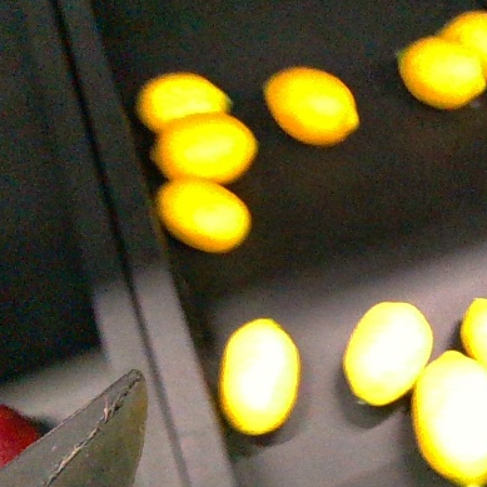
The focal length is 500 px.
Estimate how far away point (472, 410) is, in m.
0.308
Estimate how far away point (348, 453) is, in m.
0.353
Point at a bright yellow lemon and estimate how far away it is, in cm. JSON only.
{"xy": [458, 418], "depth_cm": 30.5}
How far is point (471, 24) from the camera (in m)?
0.523
